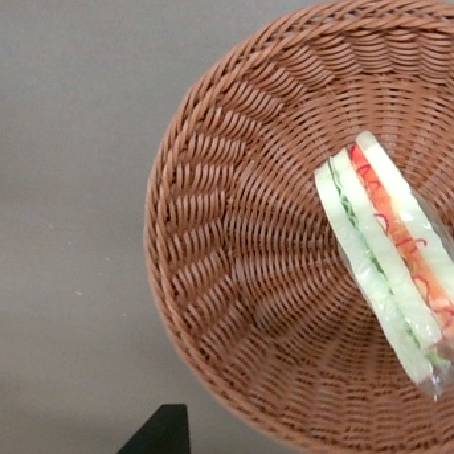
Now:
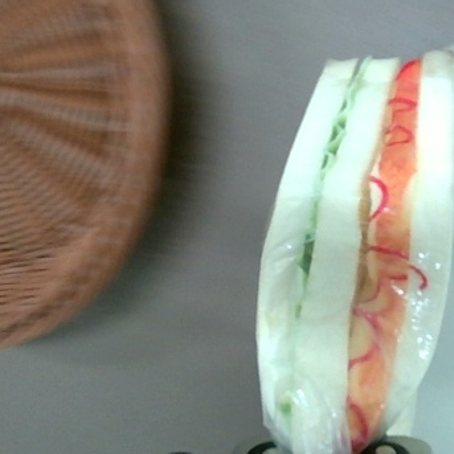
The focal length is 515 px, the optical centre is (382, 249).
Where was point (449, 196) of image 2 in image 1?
out of view
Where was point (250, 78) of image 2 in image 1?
out of view
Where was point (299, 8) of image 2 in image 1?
out of view
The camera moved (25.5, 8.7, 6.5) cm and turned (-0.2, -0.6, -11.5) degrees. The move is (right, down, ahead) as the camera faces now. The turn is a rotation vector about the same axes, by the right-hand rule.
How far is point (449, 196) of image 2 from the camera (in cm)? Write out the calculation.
Same point in image 1: out of view, so can't triangulate
Depth ≈ 14.6 cm
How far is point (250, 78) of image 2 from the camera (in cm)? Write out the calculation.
Same point in image 1: out of view, so can't triangulate
Depth ≈ 28.5 cm
